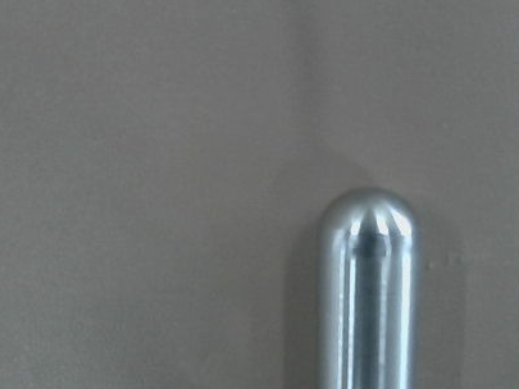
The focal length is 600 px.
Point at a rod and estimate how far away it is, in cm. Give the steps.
Pixel: (368, 337)
Edge pixels: (320, 351), (412, 353)
Apparent size = √((412 − 320)² + (353 − 351)²) = 92 px
Physical size ≈ 2.4 cm
Depth = focal length × physical size / apparent size = 600 × 2.4 / 92 = 15.7 cm
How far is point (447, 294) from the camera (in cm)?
15.9
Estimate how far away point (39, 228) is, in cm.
14.9
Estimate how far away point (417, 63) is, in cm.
14.5
